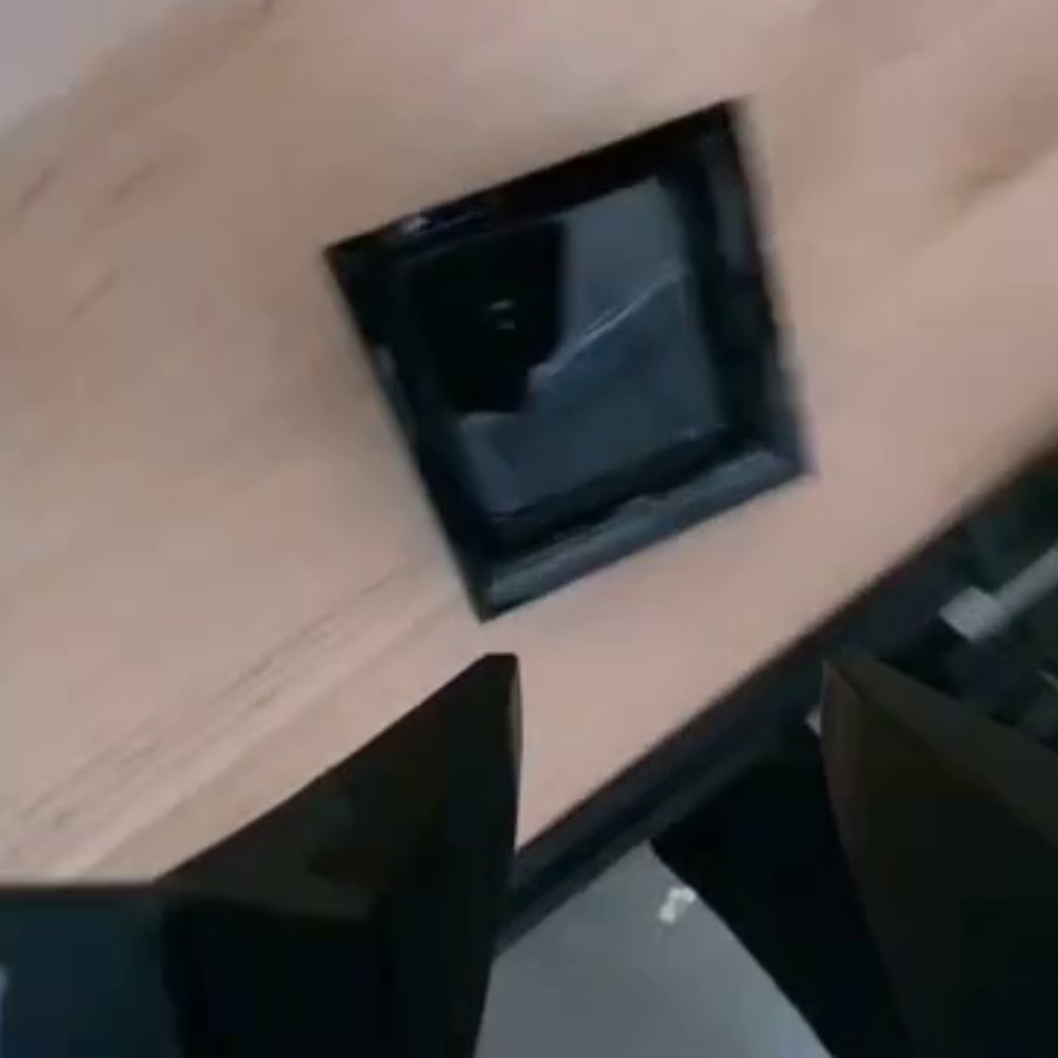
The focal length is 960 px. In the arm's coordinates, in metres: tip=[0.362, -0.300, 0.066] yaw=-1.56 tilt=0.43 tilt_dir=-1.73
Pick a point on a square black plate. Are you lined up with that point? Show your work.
Square black plate: pixel (562, 310)
Where the gripper would land: (536, 550)
Gap right in the picture ≈ 0.005 m
Gap up in the picture ≈ 0.037 m
Picture right, in the arm's axes = (cos(yaw), sin(yaw)) = (cos(-1.56), sin(-1.56)) = (0.011, -1.000)
Picture up, in the arm's axes = (-sin(yaw), cos(yaw)) = (1.000, 0.011)
Move = gap right × picture right + gap up × picture up = 0.005 × (0.011, -1.000) + 0.037 × (1.000, 0.011) = (0.037, -0.005) m
Goal = tip + move = (0.362, -0.300) + (0.037, -0.005) = (0.399, -0.305) m
Distance to move = √(0.037² + (-0.005)²) = 0.037 m
Lined up (within 0.02 m)? 0.037 ≥ 0.02, so no
